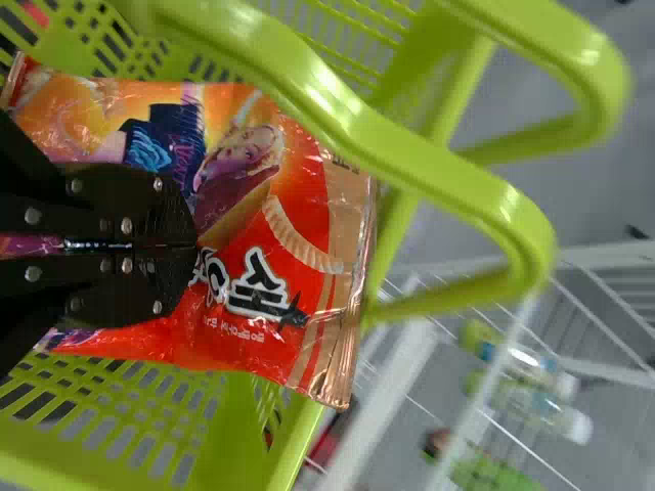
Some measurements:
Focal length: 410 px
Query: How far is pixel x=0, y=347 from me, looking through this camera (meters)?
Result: 0.096
